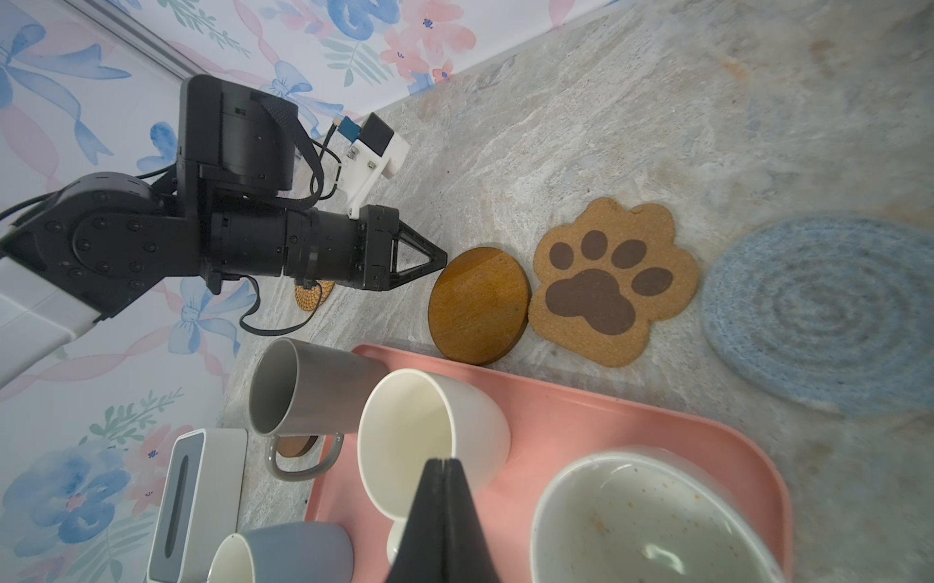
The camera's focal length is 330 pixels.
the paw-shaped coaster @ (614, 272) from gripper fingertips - 21 cm.
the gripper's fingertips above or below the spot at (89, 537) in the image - Above.
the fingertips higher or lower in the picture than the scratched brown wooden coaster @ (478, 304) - Lower.
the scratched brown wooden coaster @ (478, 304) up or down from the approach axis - Down.
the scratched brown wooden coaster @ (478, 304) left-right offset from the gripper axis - Right by 4 cm.
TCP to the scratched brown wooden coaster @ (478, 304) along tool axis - 21 cm.
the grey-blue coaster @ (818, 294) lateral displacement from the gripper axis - Right by 21 cm.
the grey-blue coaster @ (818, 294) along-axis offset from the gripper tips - 10 cm.
